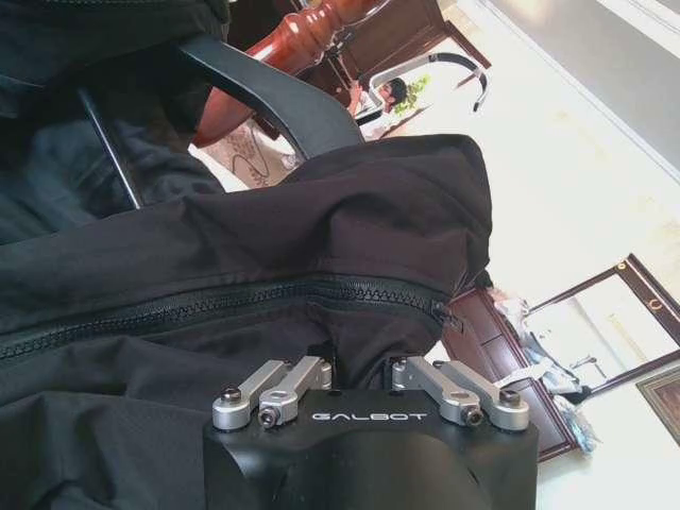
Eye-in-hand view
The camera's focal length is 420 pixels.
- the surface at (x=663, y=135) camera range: 2.99 metres.
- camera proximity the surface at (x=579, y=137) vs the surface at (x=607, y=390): The surface at (x=607, y=390).
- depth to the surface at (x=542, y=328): 3.07 metres.
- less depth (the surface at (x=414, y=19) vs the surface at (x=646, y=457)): The surface at (x=646, y=457).
